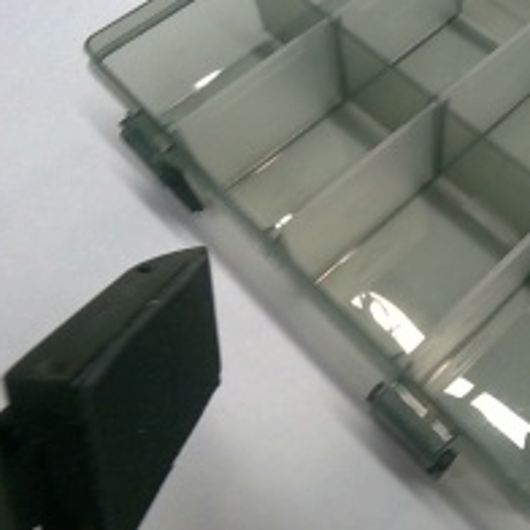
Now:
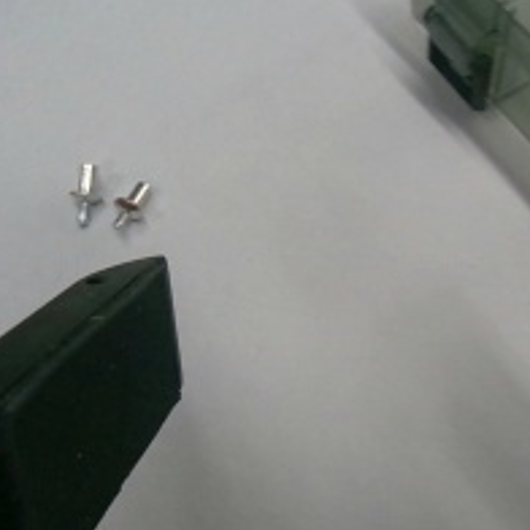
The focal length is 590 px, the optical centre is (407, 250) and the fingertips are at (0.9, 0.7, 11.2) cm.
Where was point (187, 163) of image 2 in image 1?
out of view
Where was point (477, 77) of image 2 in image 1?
[175, 186]
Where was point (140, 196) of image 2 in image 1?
out of view
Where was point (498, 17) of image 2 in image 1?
[167, 137]
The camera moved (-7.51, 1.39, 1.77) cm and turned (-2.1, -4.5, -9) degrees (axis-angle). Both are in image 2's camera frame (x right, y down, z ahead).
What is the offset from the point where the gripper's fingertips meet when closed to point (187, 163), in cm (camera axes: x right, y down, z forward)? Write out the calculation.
Same point in image 1: out of view, so can't triangulate
Estimated depth ≈ 18.9 cm
Right of the camera = (x - centre x) * depth / focal length = (187 - 407) * 18.9 / 590 = -7.0 cm
Down from the camera = (y - centre y) * depth / focal length = (163 - 250) * 18.9 / 590 = -2.8 cm
Offset = (right, down, depth) - fingertips = (-7.0, -2.8, 18.9) - (0.9, 0.7, 11.2) = (-7.9, -3.5, 7.7) cm
Is that point where the fingertips would close? no
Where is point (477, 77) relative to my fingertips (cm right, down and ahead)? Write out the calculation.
Same point in image 1: (175, 186)
Lens distortion: small
Without the rotation = (175, 186) rotated by (2.1, 4.5, 9) degrees = (240, 135)
Parallax in x = 240 - 477 = -237 px
Pixels from centre = 240 - 407 = -167 px
Depth = (focal length * move right - pixels from centre * move ahead) / parallax = (590 * (-7.51) - (-167) * 1.77) / (-237) = (-4430.9 - (-295.59)) / (-237) = -4135.31 / (-237) = 17.4 cm
Right of the camera = (x - centre x) * depth / focal length = (477 - 407) * 17.4 / 590 = 2.1 cm
Down from the camera = (y - centre y) * depth / focal length = (77 - 250) * 17.4 / 590 = -5.1 cm
Offset = (right, down, depth) - fingertips = (2.1, -5.1, 17.4) - (0.9, 0.7, 11.2) = (1.2, -5.8, 6.2) cm
Is that point where the fingertips would close? no
